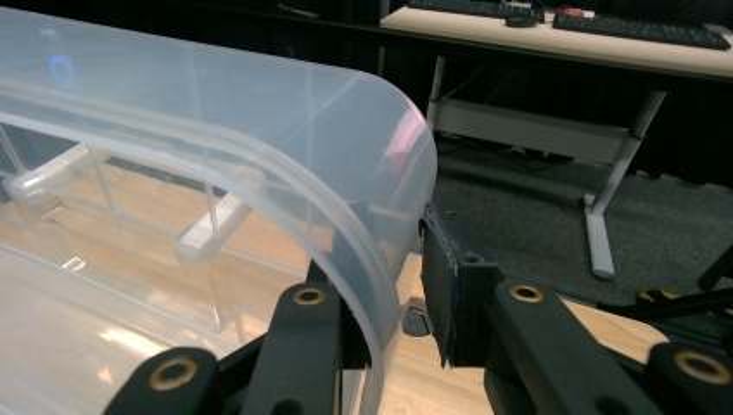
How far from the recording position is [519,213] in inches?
63.30

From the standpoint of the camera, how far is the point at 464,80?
1712 mm

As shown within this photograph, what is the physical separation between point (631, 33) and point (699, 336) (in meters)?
0.936

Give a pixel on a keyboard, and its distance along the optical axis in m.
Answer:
(638,30), 1.080 m

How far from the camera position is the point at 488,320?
71 millimetres

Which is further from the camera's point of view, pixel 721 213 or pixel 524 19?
pixel 721 213

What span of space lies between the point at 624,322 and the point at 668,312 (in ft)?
3.164

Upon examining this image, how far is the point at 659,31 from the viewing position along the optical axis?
42.47 inches

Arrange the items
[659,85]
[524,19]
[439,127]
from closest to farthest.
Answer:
[659,85] < [524,19] < [439,127]

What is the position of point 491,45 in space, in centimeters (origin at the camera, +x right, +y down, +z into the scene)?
(30.5, -39.2, 90.6)

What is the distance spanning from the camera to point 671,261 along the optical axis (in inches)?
56.03

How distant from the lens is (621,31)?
1.064 meters

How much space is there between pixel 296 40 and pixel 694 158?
1956 mm

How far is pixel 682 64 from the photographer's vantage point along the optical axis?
86.9 centimetres

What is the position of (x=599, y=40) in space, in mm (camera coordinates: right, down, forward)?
(629, -451, 1007)

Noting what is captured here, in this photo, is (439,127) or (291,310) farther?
(439,127)

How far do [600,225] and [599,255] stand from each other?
0.190m

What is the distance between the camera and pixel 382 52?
1.911m
